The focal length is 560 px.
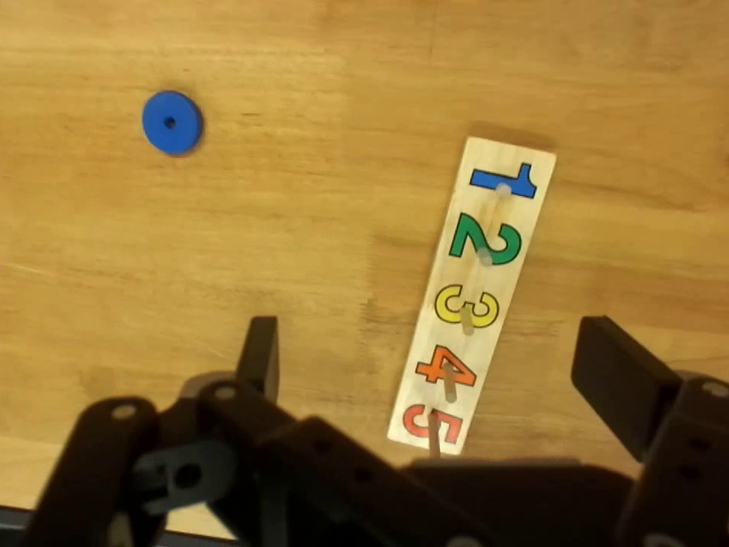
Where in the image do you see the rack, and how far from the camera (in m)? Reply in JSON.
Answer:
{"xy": [474, 276], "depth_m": 0.368}

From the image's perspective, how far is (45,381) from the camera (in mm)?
426

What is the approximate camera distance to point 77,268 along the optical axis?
0.394 metres

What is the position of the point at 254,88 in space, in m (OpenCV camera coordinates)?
(-0.070, -0.117, 0.348)

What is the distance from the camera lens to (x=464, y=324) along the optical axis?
37.9 centimetres

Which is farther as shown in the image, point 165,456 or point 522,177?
point 522,177

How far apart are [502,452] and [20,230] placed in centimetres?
38.4

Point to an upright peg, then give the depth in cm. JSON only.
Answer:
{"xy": [450, 384], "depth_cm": 39.2}

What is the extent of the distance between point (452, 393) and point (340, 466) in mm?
319

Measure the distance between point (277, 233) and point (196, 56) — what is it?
122mm

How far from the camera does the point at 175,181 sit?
36.9 centimetres

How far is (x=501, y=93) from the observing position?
0.338 m

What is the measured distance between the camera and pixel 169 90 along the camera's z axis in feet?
1.154

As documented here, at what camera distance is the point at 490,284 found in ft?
1.210

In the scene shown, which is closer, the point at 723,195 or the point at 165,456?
the point at 165,456

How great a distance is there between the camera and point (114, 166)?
0.370 metres

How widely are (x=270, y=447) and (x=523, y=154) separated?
0.969ft

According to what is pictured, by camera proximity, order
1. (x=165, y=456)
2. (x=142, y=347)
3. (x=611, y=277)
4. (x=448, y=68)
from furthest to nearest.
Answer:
(x=142, y=347), (x=611, y=277), (x=448, y=68), (x=165, y=456)

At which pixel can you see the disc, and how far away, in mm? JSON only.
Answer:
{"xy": [171, 132], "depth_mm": 354}

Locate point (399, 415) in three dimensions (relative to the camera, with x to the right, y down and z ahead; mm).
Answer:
(25, 103, 404)
